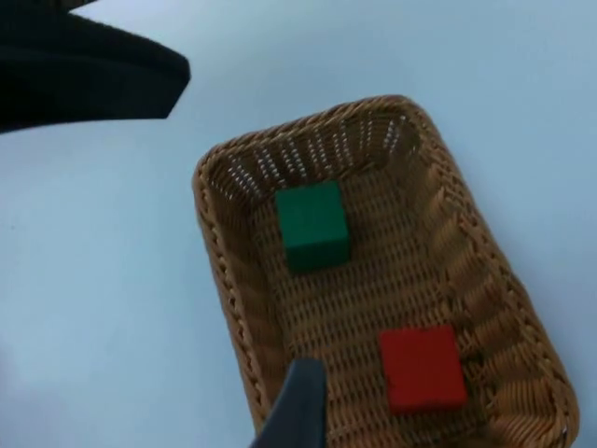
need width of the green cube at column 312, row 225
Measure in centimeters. 4.8
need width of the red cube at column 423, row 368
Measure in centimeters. 4.8
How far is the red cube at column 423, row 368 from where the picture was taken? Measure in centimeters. 36.7
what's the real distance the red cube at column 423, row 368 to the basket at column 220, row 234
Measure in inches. 6.7
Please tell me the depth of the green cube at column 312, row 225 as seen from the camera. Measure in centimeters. 41.9
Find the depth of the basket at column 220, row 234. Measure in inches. 16.6
